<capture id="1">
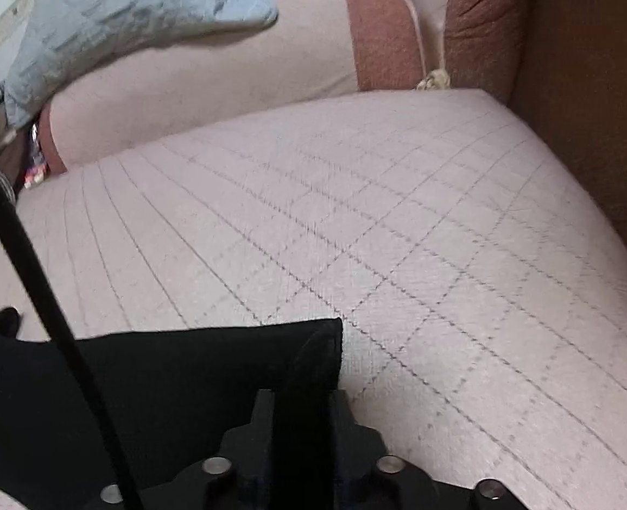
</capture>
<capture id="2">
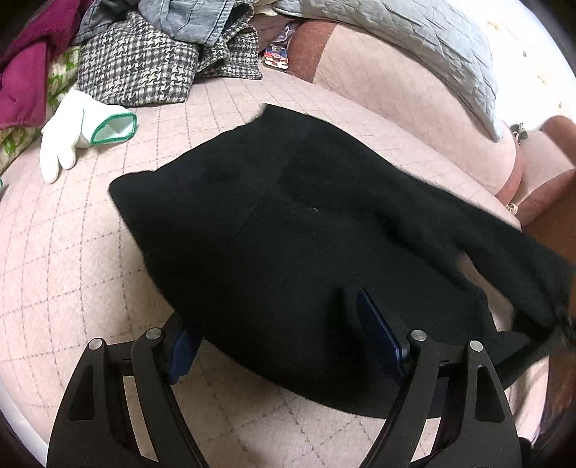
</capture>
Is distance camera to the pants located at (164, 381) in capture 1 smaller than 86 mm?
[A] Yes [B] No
B
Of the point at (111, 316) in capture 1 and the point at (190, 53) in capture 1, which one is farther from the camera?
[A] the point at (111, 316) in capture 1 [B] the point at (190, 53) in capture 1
B
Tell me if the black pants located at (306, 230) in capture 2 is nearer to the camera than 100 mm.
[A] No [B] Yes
A
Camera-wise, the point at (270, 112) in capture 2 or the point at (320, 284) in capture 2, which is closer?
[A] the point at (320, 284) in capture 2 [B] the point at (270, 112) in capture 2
A
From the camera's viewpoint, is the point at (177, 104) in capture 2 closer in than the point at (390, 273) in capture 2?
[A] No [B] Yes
A
